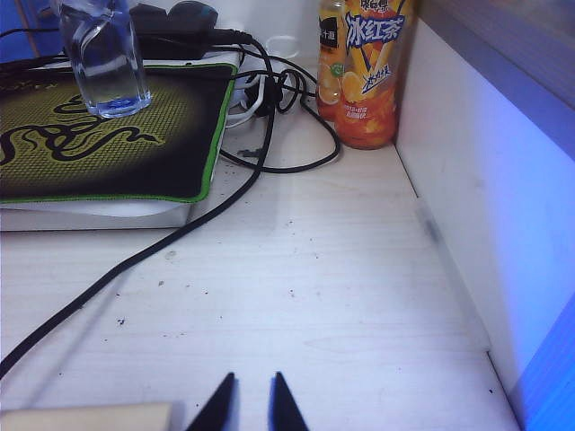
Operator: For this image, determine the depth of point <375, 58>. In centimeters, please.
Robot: 37.7 cm
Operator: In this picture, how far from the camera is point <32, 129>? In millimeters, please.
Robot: 342 mm
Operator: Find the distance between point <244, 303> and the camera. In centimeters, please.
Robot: 27.7 cm
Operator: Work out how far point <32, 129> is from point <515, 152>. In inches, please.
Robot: 14.2 in
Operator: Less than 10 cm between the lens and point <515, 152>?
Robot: no
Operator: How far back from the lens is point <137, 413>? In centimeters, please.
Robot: 21.7 cm
